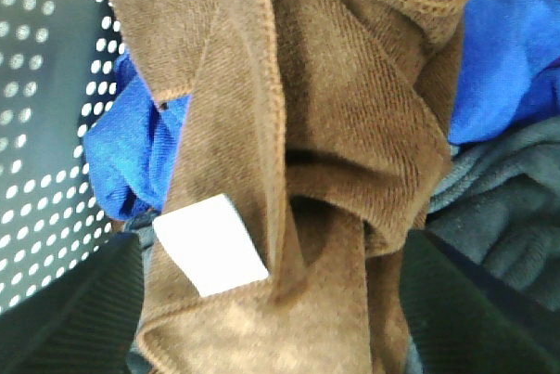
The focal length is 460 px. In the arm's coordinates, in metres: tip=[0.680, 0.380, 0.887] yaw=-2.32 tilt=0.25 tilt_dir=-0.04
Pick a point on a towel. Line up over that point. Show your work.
Towel: pixel (328, 119)
Spot straight below the gripper: (270, 264)
Gap right in the image ≈ 0.013 m
Gap up in the image ≈ 0.035 m
Image right, in the arm's axes = (cos(yaw), sin(yaw)) = (cos(-2.32), sin(-2.32)) = (-0.681, -0.732)
Image up, in the arm's axes = (-sin(yaw), cos(yaw)) = (0.732, -0.681)
Move = gap right × image right + gap up × image up = 0.013 × (-0.681, -0.732) + 0.035 × (0.732, -0.681) = (0.017, -0.033) m
Goal = tip + move = (0.680, 0.380) + (0.017, -0.033) = (0.697, 0.347) m
Length of the move = √(0.017² + (-0.033)²) = 0.037 m
Lined up to begin with (within 0.02 m)? 0.037 ≥ 0.02, so no
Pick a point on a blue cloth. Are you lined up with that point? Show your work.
Blue cloth: pixel (504, 45)
Spot straight below the gripper: (270, 264)
Gap right in the image ≈ 0.080 m
Gap up in the image ≈ 0.062 m
Image right, in the arm's axes = (cos(yaw), sin(yaw)) = (cos(-2.32), sin(-2.32)) = (-0.681, -0.732)
Image up, in the arm's axes = (-sin(yaw), cos(yaw)) = (0.732, -0.681)
Move = gap right × image right + gap up × image up = 0.080 × (-0.681, -0.732) + 0.062 × (0.732, -0.681) = (-0.009, -0.101) m
Goal = tip + move = (0.680, 0.380) + (-0.009, -0.101) = (0.671, 0.279) m
Length of the move = √((-0.009)² + (-0.101)²) = 0.101 m
Lined up (within 0.02 m)? 0.101 ≥ 0.02, so no
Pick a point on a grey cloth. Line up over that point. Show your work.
Grey cloth: pixel (509, 221)
Spot straight below the gripper: (270, 264)
Gap right in the image ≈ 0.088 m
Gap up in the image ≈ -0.010 m (measured in the arm's xy plane; from this camera angle, the point appears above the landing spot)
Image right, in the arm's axes = (cos(yaw), sin(yaw)) = (cos(-2.32), sin(-2.32)) = (-0.681, -0.732)
Image up, in the arm's axes = (-sin(yaw), cos(yaw)) = (0.732, -0.681)
Move = gap right × image right + gap up × image up = 0.088 × (-0.681, -0.732) + (-0.010) × (0.732, -0.681) = (-0.067, -0.058) m
Goal = tip + move = (0.680, 0.380) + (-0.067, -0.058) = (0.613, 0.322) m
Length of the move = √((-0.067)² + (-0.058)²) = 0.089 m
Lined up to begin with (within 0.02 m)? 0.089 ≥ 0.02, so no
